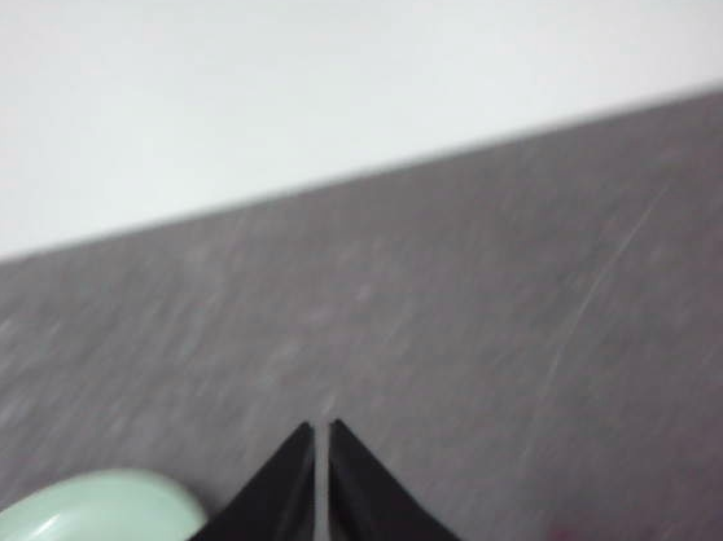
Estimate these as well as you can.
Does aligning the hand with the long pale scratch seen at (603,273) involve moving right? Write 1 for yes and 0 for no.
1
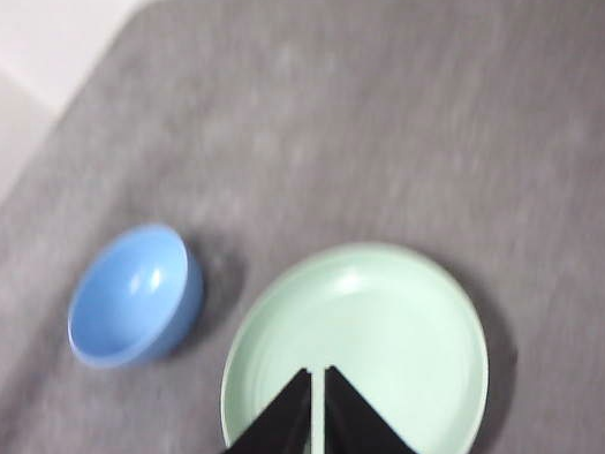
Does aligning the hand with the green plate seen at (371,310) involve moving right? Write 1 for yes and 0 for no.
1
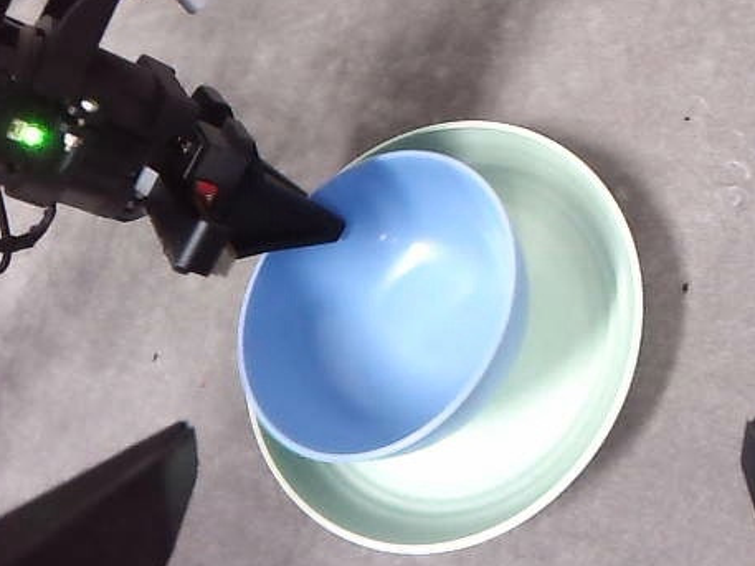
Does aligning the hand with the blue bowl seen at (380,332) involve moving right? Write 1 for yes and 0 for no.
0
